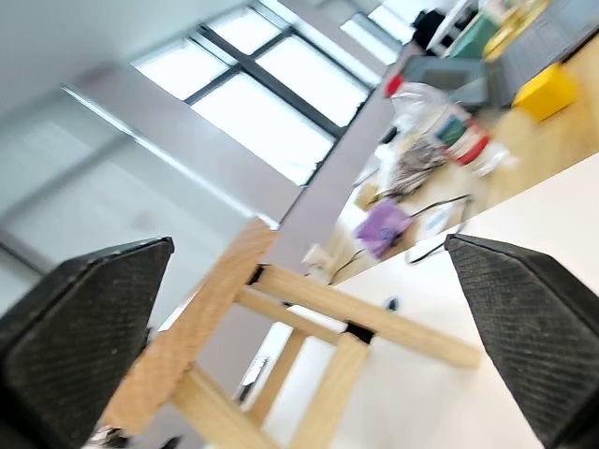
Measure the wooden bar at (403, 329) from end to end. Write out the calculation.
Real size ≈ 21.5 cm
Endpoints: (261, 276), (480, 359)
Size in the image = √((480 − 261)² + (359 − 276)²) = 234 px
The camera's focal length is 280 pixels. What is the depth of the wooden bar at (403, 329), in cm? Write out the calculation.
Distance = focal length × real size / size in the image = 280 × 21.5 / 234 = 25.7 cm
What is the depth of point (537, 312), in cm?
6.0
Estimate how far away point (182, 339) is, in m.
0.17
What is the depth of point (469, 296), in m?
0.09
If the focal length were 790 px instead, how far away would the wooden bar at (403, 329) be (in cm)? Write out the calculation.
Distance = focal length × real size / size in the image = 790 × 21.5 / 234 = 72.6 cm
